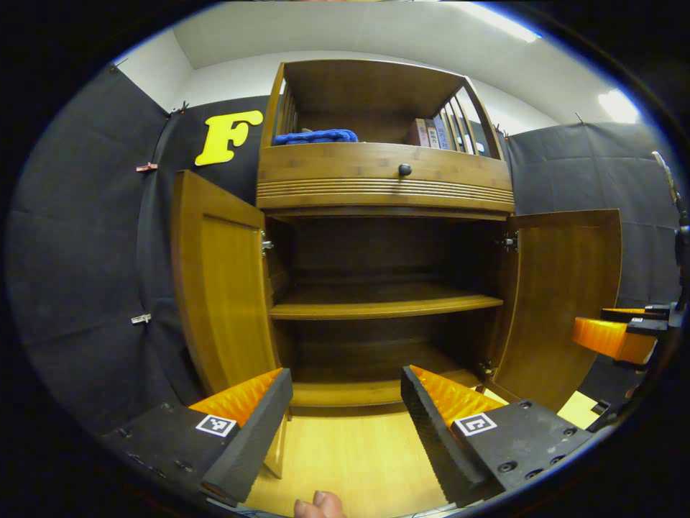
the blue cloth camera range (cm): 44.8
wooden shoe cabinet pixel: column 382, row 187
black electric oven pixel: black electric oven not found
dark knob position in the image: column 405, row 170
